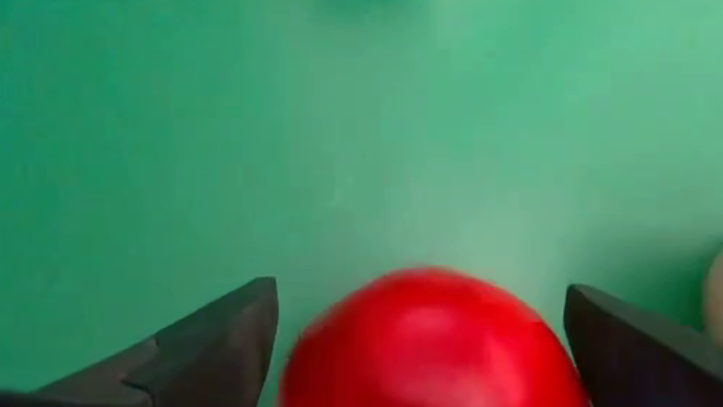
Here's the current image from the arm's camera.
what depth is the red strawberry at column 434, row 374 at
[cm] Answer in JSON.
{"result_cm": 7.7}
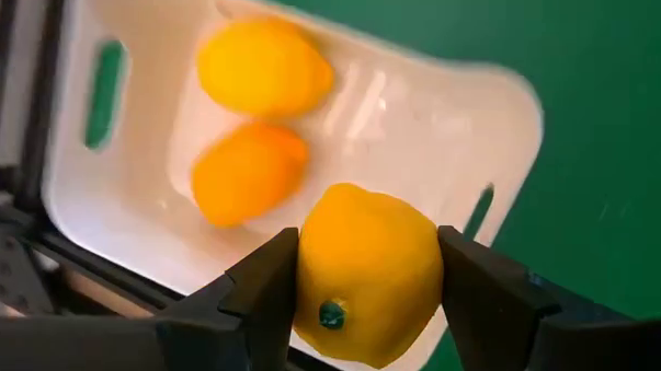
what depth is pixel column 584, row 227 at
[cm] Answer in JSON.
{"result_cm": 20.1}
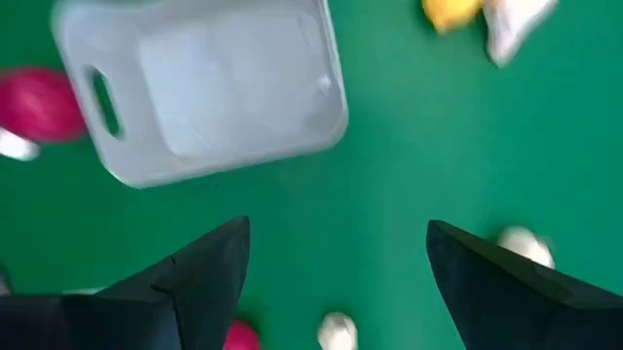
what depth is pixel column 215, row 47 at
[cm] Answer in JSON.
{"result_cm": 29.5}
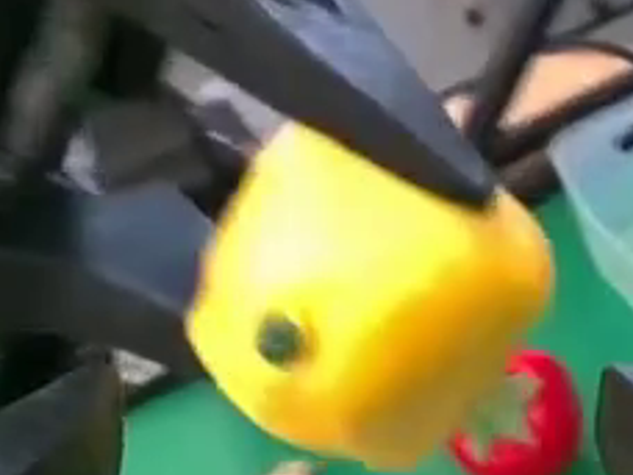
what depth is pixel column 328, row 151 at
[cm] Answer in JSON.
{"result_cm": 12.5}
